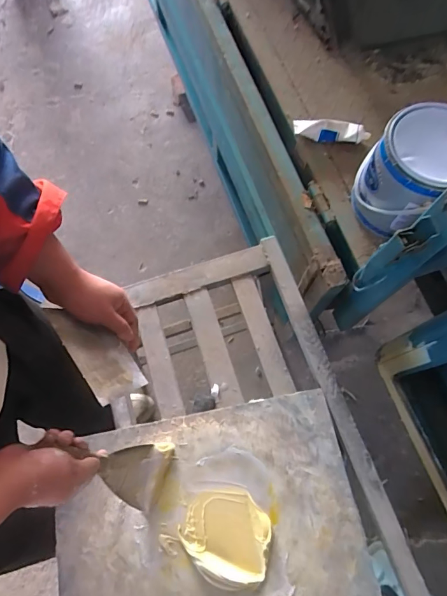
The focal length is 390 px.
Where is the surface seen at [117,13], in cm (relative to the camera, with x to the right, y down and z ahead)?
(-58.7, -157.3, 218.5)

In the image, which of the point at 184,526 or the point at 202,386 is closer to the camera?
the point at 184,526

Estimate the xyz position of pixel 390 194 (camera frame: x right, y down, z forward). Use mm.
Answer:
(270, -168, 640)

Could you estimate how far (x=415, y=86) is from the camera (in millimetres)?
874

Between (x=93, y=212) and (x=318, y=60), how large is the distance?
1.10m

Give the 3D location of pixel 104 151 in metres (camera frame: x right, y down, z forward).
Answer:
(-0.529, -0.651, 1.751)

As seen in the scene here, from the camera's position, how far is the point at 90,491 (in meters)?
0.60

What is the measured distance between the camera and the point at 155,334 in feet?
2.28

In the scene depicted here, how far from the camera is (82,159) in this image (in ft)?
5.72

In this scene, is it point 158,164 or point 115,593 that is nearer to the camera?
point 115,593

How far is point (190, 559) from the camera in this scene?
0.56m

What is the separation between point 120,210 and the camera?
5.408 feet

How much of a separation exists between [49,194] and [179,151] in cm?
137.8

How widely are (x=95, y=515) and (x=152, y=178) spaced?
1380 mm

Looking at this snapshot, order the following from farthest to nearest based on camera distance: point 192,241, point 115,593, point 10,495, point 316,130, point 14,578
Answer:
point 192,241
point 14,578
point 316,130
point 115,593
point 10,495

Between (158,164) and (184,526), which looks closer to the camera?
(184,526)

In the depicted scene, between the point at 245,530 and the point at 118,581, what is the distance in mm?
192

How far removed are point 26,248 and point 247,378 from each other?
1.06 meters

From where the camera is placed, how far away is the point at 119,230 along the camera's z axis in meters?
1.64

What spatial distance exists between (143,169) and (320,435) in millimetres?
1412

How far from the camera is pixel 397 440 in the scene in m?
1.31

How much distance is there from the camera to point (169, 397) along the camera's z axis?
2.169 feet

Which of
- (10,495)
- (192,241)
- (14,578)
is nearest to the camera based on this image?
(10,495)
